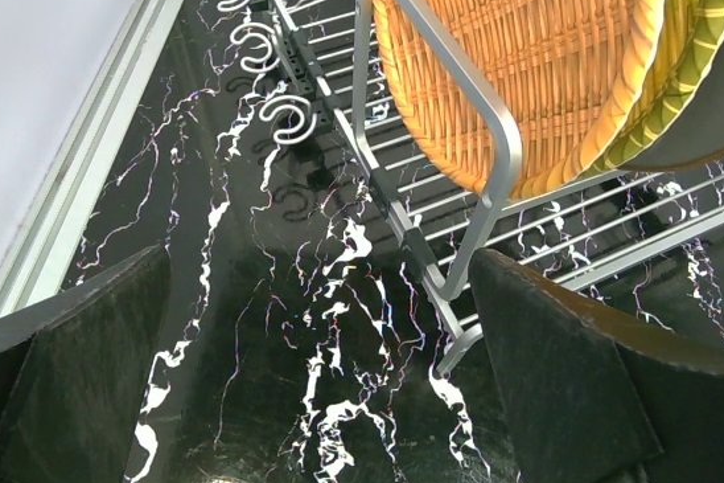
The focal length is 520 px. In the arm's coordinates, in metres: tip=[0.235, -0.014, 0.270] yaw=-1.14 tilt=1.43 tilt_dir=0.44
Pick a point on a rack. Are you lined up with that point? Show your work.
Rack: pixel (330, 53)
Going straight down, the gripper lands at: (323, 419)
Error right in the picture ≈ 0.001 m
Error up in the picture ≈ 0.368 m
Picture right, in the arm's axes = (cos(yaw), sin(yaw)) = (cos(-1.14), sin(-1.14)) = (0.418, -0.909)
Picture up, in the arm's axes = (-sin(yaw), cos(yaw)) = (0.909, 0.418)
Move = error right × picture right + error up × picture up = 0.001 × (0.418, -0.909) + 0.368 × (0.909, 0.418) = (0.335, 0.153) m
New position = tip + move = (0.235, -0.014) + (0.335, 0.153) = (0.570, 0.139) m
Length of the move = √(0.335² + 0.153²) = 0.368 m
Lined up (within 0.02 m)? 0.368 ≥ 0.02, so no
